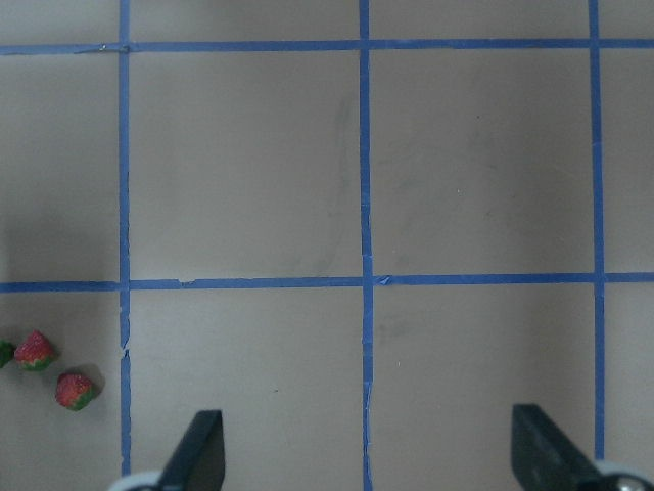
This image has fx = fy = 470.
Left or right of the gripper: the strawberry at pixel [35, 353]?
Should be left.
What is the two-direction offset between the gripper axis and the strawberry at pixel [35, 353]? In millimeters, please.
You'd move 292mm to the left and 72mm down.
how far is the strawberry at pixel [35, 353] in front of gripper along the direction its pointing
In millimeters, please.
It's 277mm.
